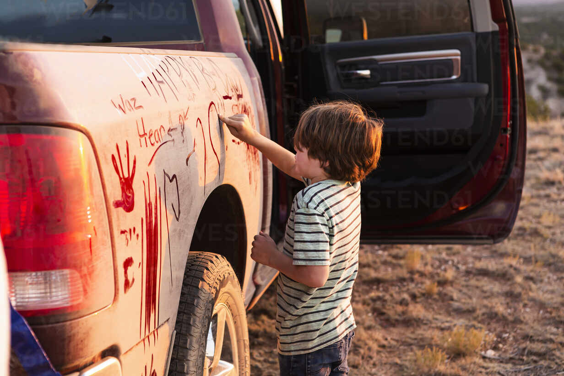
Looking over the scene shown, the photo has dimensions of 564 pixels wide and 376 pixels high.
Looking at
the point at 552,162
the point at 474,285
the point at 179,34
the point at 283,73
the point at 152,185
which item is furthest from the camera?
the point at 552,162

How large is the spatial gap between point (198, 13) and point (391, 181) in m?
1.37

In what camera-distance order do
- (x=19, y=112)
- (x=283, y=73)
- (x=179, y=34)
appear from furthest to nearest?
(x=283, y=73) → (x=179, y=34) → (x=19, y=112)

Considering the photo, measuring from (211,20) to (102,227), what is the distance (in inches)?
48.9

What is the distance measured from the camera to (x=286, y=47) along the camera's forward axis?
310cm

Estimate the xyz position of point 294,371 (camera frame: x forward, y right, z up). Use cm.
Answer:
(173, 4, -57)

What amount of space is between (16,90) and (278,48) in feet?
6.14

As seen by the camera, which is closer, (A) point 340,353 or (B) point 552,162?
(A) point 340,353

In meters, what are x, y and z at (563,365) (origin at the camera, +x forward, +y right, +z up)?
(2.82, 1.42, -0.89)

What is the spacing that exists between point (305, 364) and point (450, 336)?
1.69m

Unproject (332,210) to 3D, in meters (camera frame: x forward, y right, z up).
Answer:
(1.55, 0.14, -0.06)

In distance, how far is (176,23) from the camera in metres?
2.09

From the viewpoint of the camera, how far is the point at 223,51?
2.15 metres

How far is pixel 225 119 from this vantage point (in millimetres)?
1755

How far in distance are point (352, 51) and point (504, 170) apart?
3.27 feet

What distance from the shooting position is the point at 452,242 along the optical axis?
3016 mm

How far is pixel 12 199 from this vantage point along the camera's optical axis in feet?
3.35

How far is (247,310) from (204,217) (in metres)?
0.65

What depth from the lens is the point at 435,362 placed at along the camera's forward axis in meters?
2.80

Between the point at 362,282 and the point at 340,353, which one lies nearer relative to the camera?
the point at 340,353

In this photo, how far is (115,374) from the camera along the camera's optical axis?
1.15 meters

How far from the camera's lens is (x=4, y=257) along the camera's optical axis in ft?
3.07
